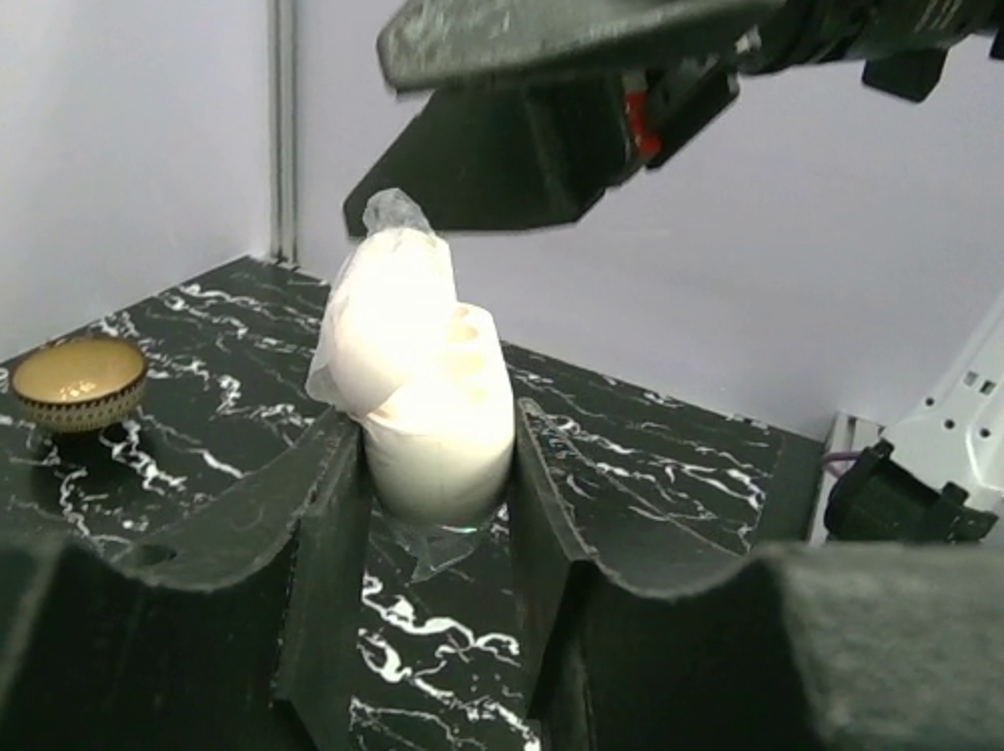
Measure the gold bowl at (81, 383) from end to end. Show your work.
Real span ≈ 10.7 cm
Edge pixels: (11, 384), (143, 384)
Span in pixels = 143 − 11 = 132 px
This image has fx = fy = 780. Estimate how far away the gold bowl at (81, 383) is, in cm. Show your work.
Depth = focal length × real span ÷ span in pixels = 780 × 10.7 ÷ 132 = 63.2 cm
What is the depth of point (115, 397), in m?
0.652
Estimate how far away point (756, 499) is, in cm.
68.7
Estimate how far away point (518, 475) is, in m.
0.125
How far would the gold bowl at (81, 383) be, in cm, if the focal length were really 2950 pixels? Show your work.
Depth = focal length × real span ÷ span in pixels = 2950 × 10.7 ÷ 132 = 239.1 cm
